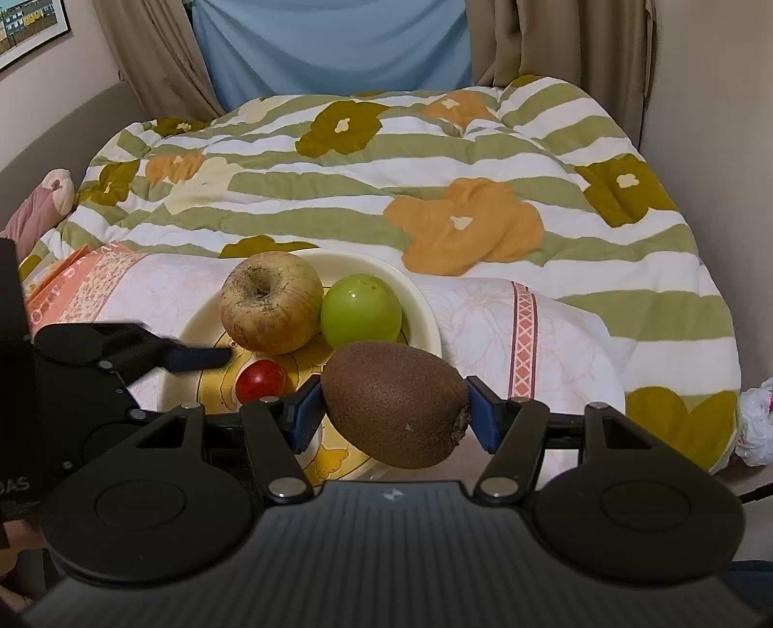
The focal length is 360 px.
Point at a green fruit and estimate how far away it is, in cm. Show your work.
Pixel: (361, 308)
Edges: (320, 314), (399, 304)
Size in the image = √((399 - 320)² + (314 - 304)²) = 80 px
Real size ≈ 5.1 cm
Depth = focal length · real size / size in the image = 360 · 5.1 / 80 = 22.9 cm
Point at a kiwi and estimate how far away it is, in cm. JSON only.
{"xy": [398, 402], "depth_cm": 11.3}
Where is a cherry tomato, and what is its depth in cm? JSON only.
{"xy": [264, 378], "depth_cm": 21.6}
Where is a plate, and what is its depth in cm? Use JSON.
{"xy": [328, 459], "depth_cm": 19.9}
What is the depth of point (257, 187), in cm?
77.6
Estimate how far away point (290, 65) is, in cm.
123.9
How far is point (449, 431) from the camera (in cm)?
11.5
